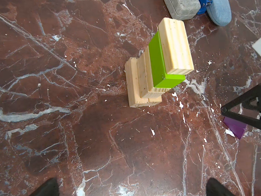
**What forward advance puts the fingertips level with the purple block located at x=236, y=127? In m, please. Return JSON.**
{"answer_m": 0.197}

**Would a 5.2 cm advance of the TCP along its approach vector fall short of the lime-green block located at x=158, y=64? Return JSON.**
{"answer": true}

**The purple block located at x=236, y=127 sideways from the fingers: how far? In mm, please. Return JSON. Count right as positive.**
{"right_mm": 225}

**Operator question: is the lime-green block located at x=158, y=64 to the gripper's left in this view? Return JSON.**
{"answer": false}

